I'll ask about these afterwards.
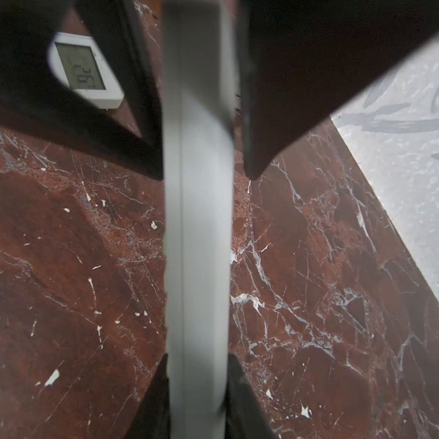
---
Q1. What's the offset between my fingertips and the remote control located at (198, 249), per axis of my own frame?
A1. About 0.2 cm right, 5.7 cm up and 1.3 cm back.

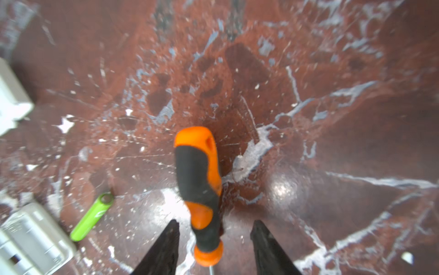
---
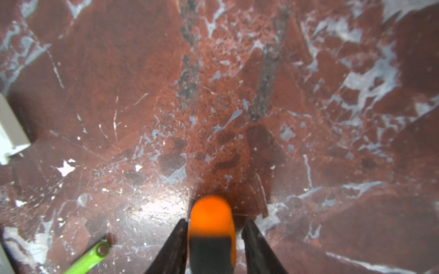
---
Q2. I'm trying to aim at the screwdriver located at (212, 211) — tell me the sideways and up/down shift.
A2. Slide 0.0 cm left and 2.1 cm up.

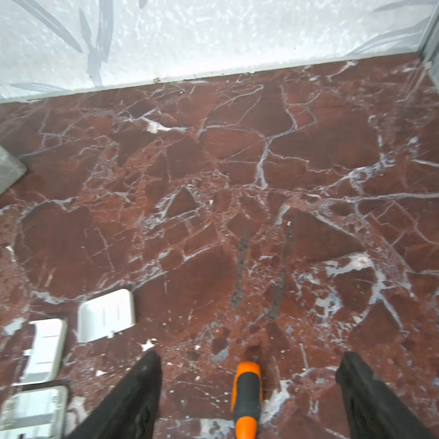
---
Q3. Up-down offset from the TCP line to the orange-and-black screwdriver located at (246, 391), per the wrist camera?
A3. Offset is 12.5 cm down.

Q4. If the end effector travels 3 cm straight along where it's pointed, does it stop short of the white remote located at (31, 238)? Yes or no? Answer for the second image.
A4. No.

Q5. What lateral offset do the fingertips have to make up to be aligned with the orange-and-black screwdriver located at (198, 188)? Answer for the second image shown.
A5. My estimate is 0.7 cm left.

